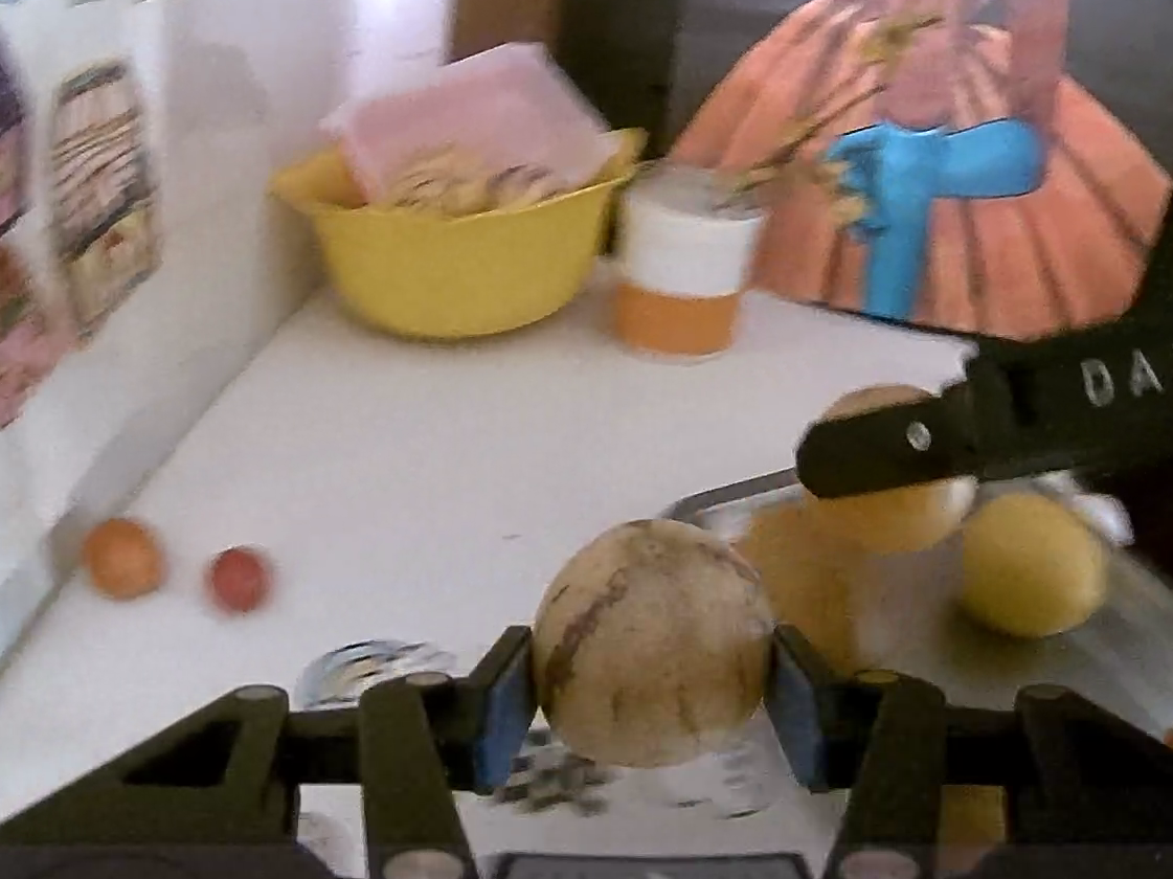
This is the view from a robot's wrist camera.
- If the goal is to get the small orange fruit seen at 120,557 nearer the photo's vertical midline, should I tap its left or right side?
- Left
- To help someone find the orange-and-white jar, should I tell them to look left of the small orange fruit seen at 120,557 in the image?
- No
- Suppose the small red fruit seen at 239,580 is dragged straight away from the orange-and-white jar. Which way does it move in the camera's view, left or right?
- Left
- If I tell someone to run a cable straight from the camera to one object, which needs more cable, the small red fruit seen at 239,580 or the orange-and-white jar?
- The orange-and-white jar
- Suppose the lens is sharp at the distance of the small red fruit seen at 239,580. Is the orange-and-white jar blurry from being behind the focus or in front of the focus?
- Behind the focus
- If this photo were rotated 90 degrees counterclockwise, would the small red fruit seen at 239,580 end up nearer the bottom or top?
- Bottom
